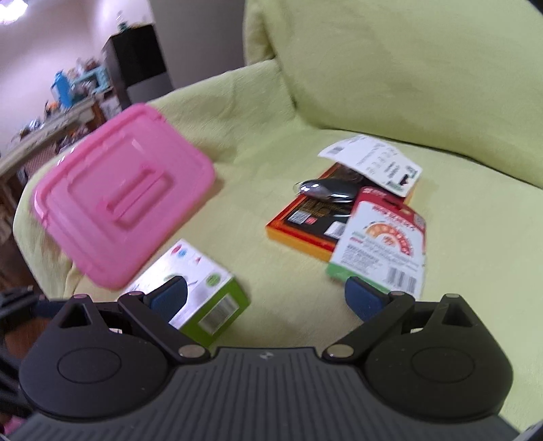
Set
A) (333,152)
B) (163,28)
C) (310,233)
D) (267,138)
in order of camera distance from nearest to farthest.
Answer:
(310,233), (333,152), (267,138), (163,28)

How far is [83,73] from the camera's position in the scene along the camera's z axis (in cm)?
189.5

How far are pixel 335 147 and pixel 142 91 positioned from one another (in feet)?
4.877

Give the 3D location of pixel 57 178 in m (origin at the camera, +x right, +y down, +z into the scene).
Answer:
(-0.267, -0.053, 0.233)

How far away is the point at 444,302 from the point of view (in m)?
0.077

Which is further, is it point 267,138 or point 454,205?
point 267,138

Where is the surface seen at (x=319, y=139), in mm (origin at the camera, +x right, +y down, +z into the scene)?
(96, -150, 450)

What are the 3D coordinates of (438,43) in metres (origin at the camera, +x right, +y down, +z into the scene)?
(0.236, -0.245, 0.224)

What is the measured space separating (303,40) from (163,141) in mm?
317

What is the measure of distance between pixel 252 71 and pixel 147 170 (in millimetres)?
306

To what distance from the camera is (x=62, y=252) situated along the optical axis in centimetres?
27.7

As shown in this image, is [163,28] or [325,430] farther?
[163,28]

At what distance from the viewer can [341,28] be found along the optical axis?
314 millimetres

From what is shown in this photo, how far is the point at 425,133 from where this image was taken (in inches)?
12.90

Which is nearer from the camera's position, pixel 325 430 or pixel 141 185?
pixel 325 430

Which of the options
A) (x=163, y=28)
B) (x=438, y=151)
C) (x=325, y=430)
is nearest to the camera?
(x=325, y=430)

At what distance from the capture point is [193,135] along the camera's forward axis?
404 millimetres

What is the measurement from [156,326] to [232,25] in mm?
2102

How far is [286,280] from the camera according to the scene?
0.214 metres

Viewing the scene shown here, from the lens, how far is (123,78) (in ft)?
3.772

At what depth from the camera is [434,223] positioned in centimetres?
22.2

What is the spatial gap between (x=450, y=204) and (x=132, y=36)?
1.721 m

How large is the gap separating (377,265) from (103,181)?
320 mm
